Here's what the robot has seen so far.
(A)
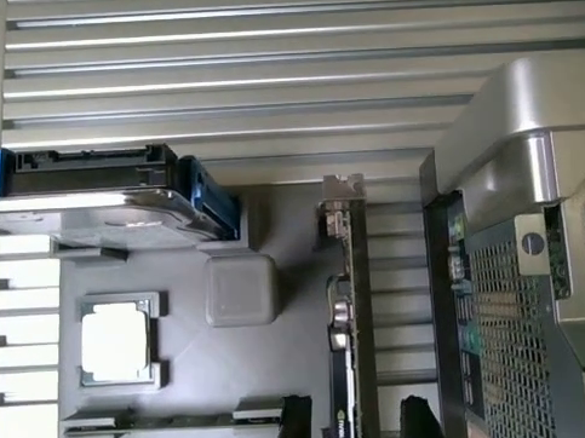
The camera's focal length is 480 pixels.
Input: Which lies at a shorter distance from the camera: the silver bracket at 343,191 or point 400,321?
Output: the silver bracket at 343,191
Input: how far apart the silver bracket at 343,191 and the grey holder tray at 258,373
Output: about 166 mm
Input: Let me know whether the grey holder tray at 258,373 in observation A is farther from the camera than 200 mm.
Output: yes
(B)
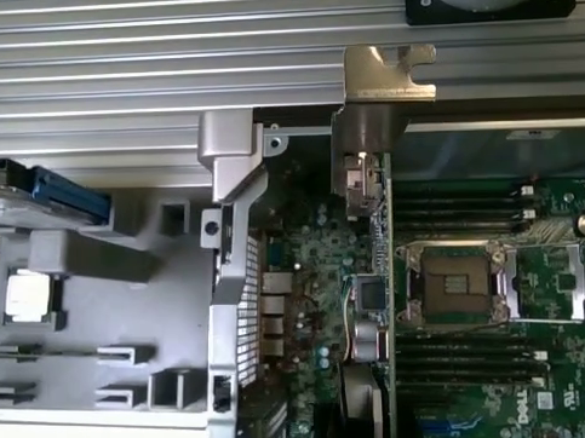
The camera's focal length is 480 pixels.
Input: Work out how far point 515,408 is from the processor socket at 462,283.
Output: about 109 mm
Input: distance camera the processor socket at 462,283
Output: about 397 mm
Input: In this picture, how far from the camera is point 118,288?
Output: about 461 mm
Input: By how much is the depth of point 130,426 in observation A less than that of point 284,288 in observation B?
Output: 86 mm
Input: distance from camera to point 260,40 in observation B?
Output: about 493 mm
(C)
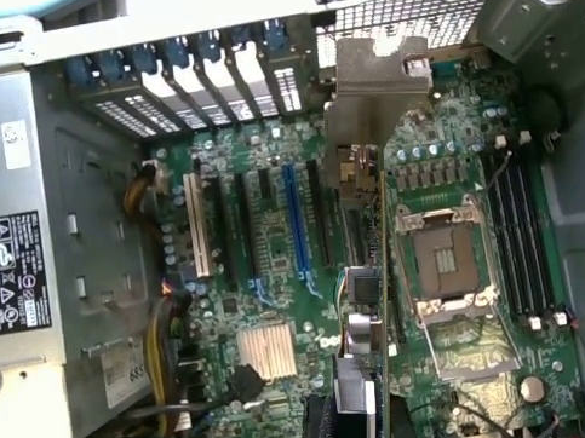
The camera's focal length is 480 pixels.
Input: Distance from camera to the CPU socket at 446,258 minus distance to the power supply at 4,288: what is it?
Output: about 122 mm
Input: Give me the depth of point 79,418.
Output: about 264 mm
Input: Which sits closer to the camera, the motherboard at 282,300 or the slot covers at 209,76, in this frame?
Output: the slot covers
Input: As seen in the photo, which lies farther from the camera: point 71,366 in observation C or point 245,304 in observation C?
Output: point 245,304 in observation C
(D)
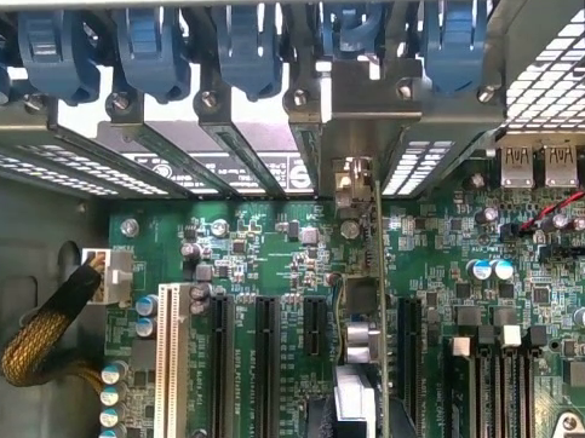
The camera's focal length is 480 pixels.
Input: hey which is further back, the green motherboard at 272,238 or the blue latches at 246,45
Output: the green motherboard
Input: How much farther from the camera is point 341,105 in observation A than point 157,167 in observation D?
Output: 193 mm
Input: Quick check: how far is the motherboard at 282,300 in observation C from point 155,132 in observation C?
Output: about 175 mm
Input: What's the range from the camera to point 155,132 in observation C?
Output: about 402 mm
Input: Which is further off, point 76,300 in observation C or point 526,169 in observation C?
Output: point 526,169 in observation C
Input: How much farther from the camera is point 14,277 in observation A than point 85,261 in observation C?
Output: 54 mm
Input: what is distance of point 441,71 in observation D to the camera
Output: about 94 mm
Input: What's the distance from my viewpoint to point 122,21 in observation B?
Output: about 523 mm
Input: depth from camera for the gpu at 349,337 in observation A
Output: about 250 mm
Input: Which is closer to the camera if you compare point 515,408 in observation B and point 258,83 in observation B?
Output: point 515,408 in observation B
